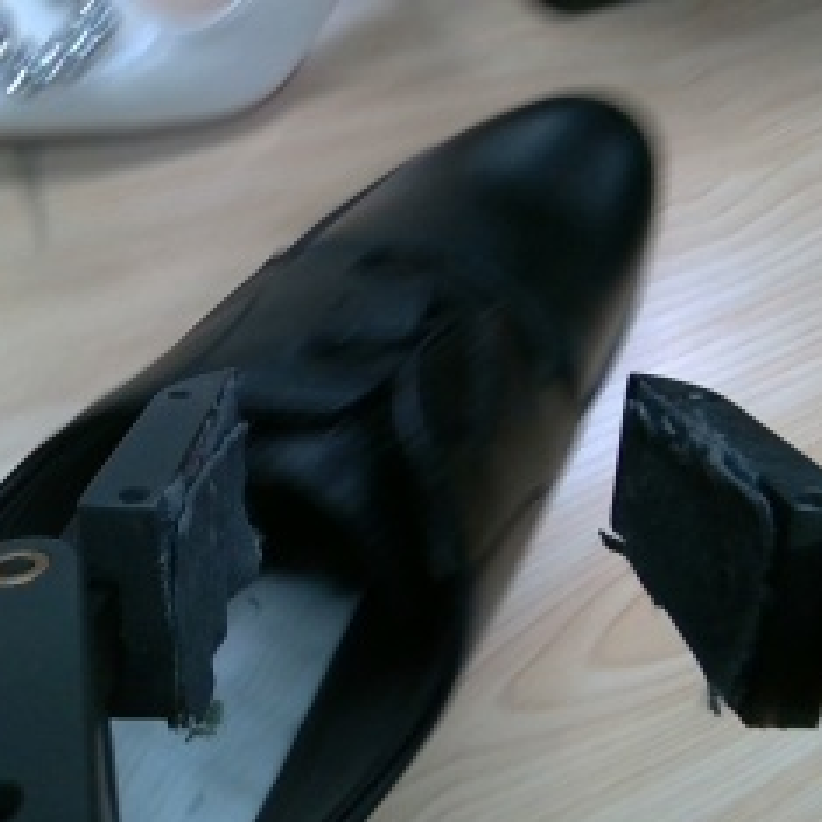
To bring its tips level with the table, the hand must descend 11 cm.
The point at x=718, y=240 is 0 cm above the table.
